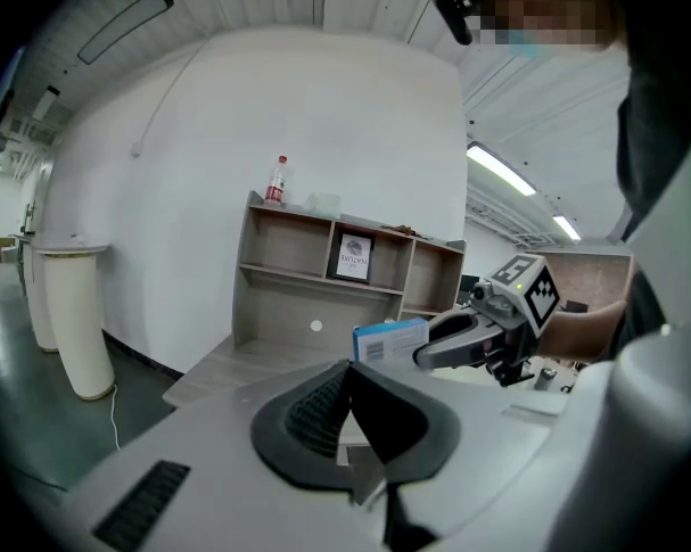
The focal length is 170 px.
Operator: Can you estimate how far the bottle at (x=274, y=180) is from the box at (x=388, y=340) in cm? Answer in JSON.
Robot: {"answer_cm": 69.7}
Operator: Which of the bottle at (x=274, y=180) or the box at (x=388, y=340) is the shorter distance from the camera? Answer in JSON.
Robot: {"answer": "box"}
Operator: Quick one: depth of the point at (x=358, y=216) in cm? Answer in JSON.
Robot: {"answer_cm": 72.8}
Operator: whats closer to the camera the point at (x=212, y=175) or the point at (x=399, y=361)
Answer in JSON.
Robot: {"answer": "point at (x=399, y=361)"}
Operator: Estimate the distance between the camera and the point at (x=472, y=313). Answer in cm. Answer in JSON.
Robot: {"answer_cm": 19.9}
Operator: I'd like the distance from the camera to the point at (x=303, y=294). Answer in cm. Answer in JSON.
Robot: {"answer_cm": 73.1}
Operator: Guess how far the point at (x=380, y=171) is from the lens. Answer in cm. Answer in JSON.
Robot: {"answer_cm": 71.8}
